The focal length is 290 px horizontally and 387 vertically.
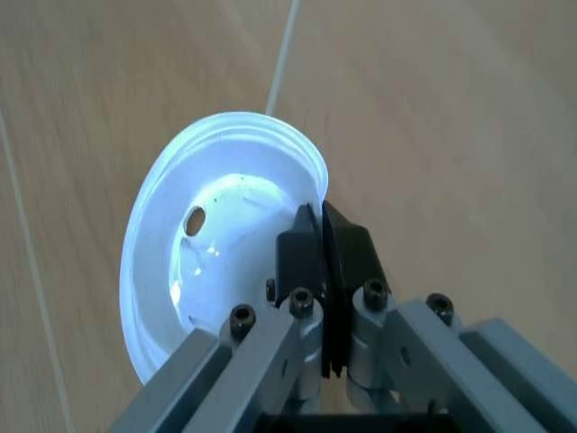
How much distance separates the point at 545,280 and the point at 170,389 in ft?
0.648

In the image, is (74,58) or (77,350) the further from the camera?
(74,58)

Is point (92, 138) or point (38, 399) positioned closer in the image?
point (38, 399)

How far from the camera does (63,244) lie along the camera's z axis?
0.160 meters

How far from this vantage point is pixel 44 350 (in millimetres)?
144

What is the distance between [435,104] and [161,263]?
18.6 centimetres

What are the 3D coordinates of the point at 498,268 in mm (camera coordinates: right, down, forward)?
(120, 21, 164)

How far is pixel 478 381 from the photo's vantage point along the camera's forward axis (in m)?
0.061

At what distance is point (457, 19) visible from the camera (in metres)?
0.220

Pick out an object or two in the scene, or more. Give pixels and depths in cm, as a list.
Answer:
- white round disc (216, 262): 15.2 cm

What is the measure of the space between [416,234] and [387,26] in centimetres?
12.3

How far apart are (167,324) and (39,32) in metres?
0.189

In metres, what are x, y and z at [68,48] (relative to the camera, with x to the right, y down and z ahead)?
(-0.151, -0.089, 0.200)

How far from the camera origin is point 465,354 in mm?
67

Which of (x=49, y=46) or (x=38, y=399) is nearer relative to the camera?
(x=38, y=399)

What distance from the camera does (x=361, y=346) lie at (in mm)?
93

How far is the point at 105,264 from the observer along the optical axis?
158 millimetres

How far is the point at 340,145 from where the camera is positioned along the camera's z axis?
18.4 cm
